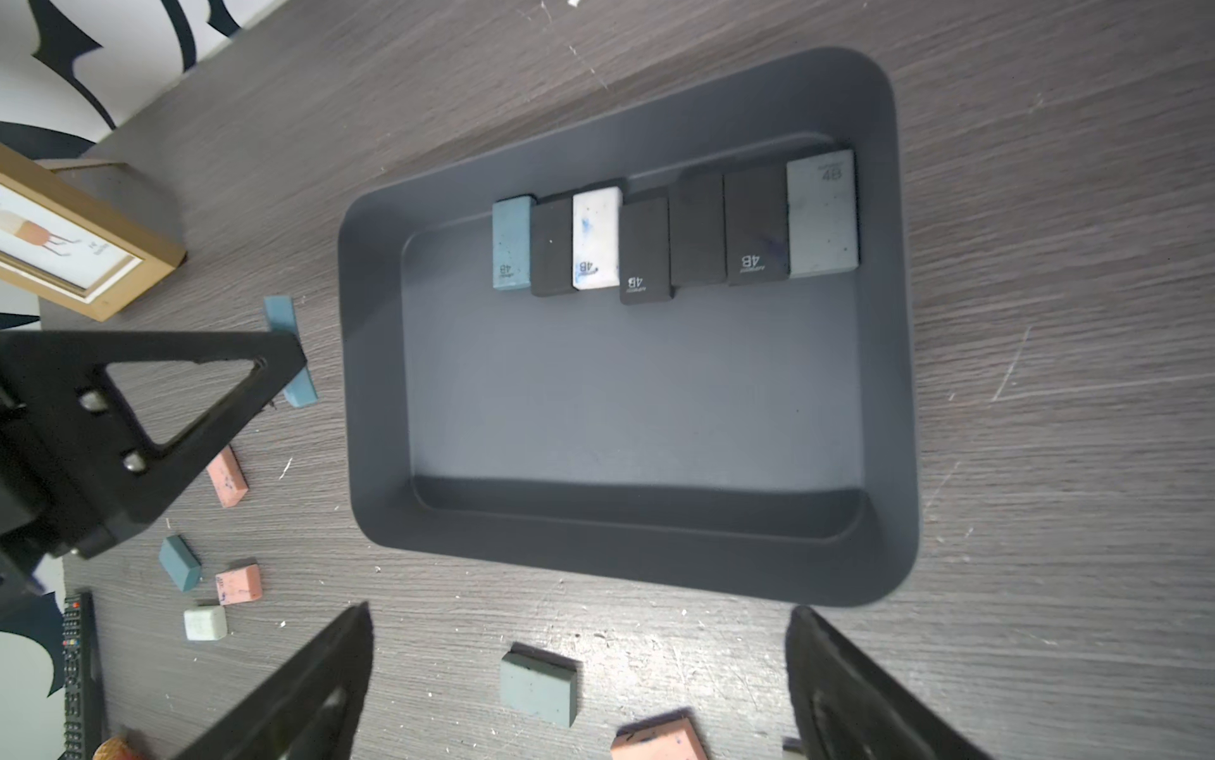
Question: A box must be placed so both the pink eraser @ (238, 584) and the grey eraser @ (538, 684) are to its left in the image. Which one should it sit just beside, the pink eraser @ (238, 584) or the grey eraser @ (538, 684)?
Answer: The grey eraser.

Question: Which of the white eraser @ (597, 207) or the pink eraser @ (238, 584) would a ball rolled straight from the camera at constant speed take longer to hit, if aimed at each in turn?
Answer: The pink eraser.

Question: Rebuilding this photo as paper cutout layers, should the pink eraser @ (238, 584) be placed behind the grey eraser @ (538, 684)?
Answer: Yes.

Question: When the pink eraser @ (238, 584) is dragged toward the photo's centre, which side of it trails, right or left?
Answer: Left.

